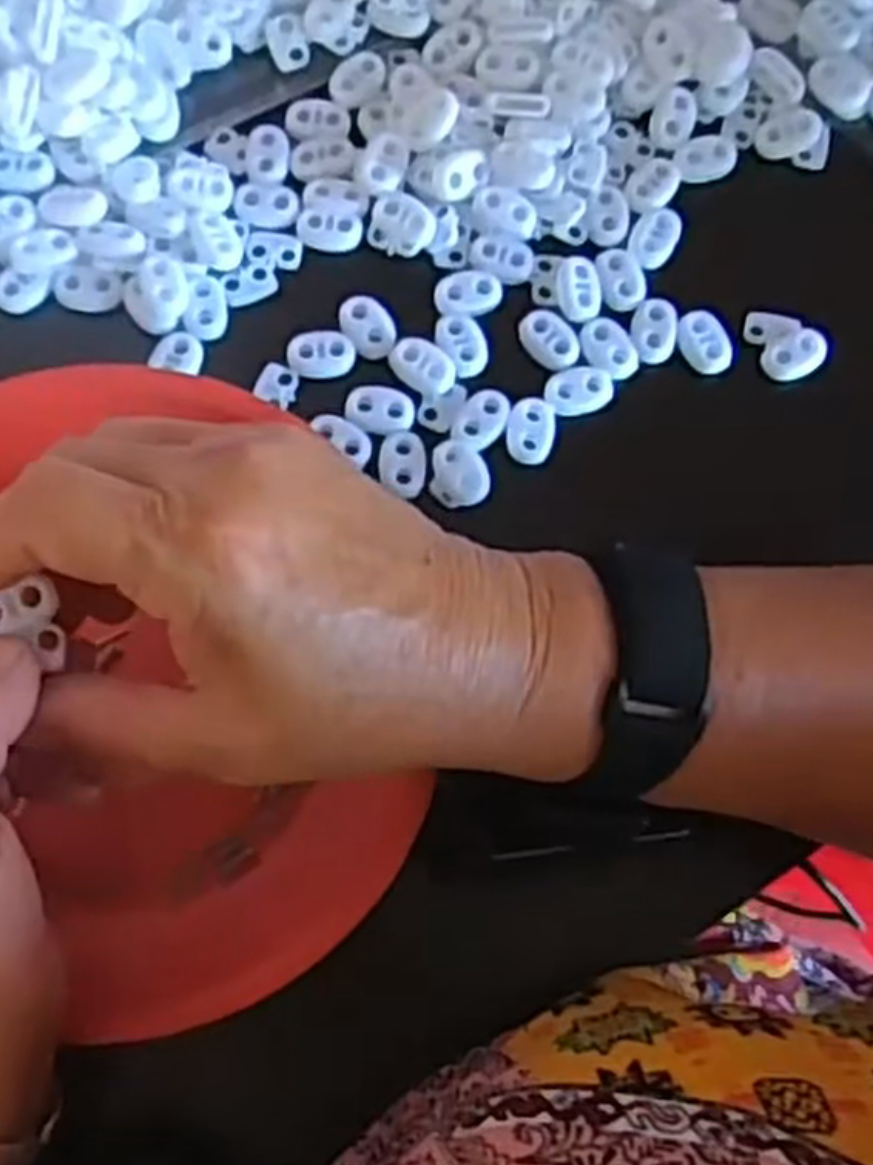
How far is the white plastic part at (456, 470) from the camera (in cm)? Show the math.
Opposite edges: (460, 438), (460, 510)
True size ≈ 2.3 cm
Size in pixels = 510 - 438 = 72 px
Focal length ≈ 1150 px
Depth = focal length · true size / size in pixels = 1150 · 2.3 / 72 = 36.7 cm
